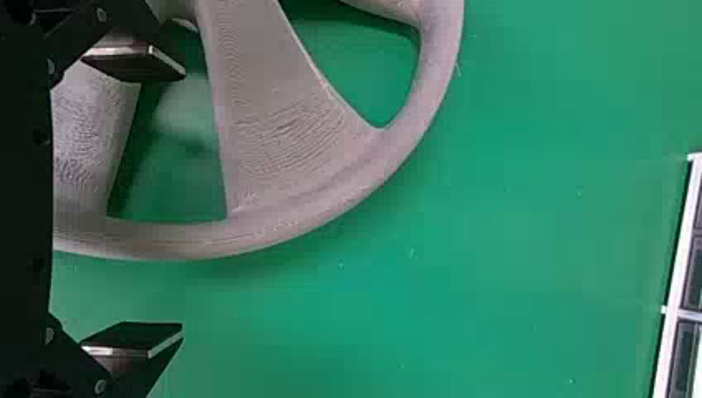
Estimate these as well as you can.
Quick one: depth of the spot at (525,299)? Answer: It's 283 mm away.
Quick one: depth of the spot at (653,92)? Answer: It's 358 mm away.
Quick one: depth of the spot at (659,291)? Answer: It's 344 mm away.
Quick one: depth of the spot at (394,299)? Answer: It's 245 mm away.
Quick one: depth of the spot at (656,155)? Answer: It's 354 mm away.
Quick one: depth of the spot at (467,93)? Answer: It's 275 mm away.
